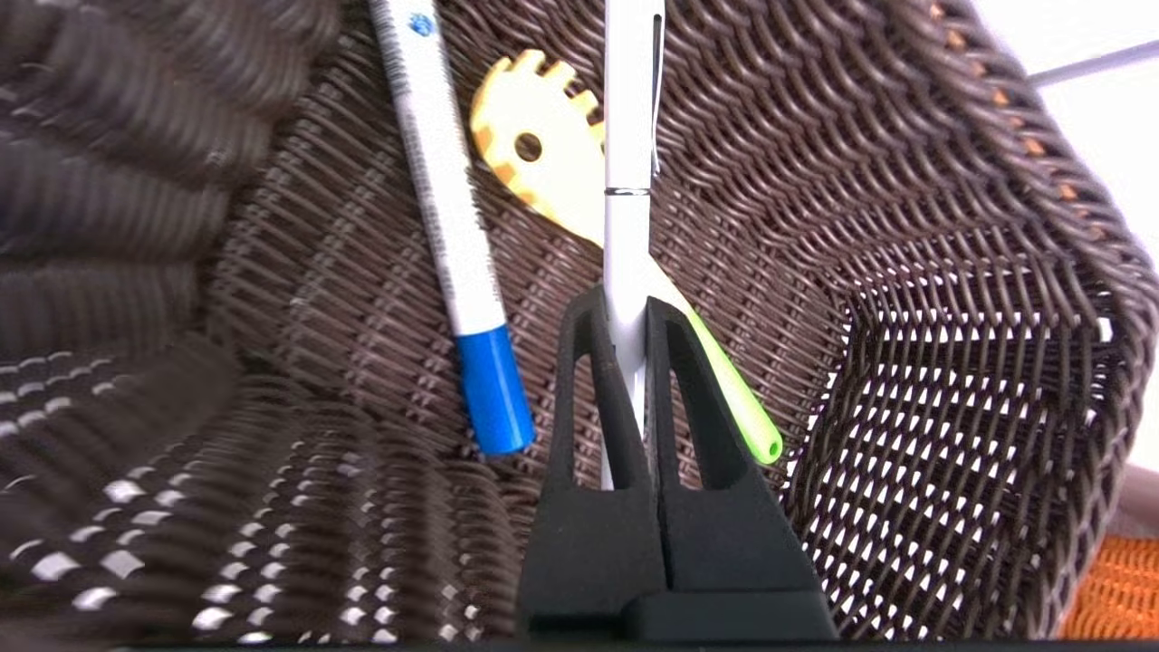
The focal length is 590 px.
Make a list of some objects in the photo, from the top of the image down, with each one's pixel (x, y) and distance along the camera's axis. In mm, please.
1. blue and white marker: [408, 33], 156 mm
2. brown wicker basket: [231, 407], 143 mm
3. orange wicker basket: [1118, 598], 342 mm

